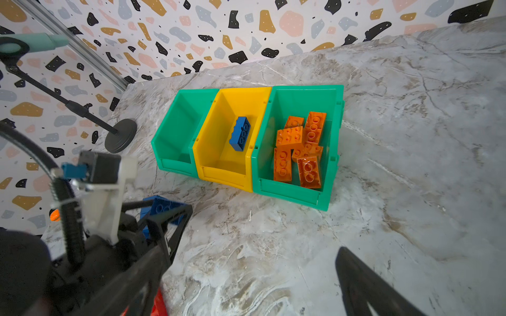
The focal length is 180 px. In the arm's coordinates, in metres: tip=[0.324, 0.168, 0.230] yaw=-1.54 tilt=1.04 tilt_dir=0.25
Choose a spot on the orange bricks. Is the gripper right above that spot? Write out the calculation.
Orange bricks: at (299, 144)
Where the gripper would land: (298, 265)
Error right in the image ≈ 0.029 m
Error up in the image ≈ 0.168 m
Image right, in the arm's axes = (cos(yaw), sin(yaw)) = (cos(-1.54), sin(-1.54)) = (0.031, -1.000)
Image up, in the arm's axes = (-sin(yaw), cos(yaw)) = (1.000, 0.031)
Move = error right × image right + error up × image up = 0.029 × (0.031, -1.000) + 0.168 × (1.000, 0.031) = (0.169, -0.024) m
New position = tip + move = (0.324, 0.168) + (0.169, -0.024) = (0.493, 0.144) m
Length of the move = √(0.169² + (-0.024)²) = 0.171 m
Lined up (within 0.02 m)? 0.171 ≥ 0.02, so no
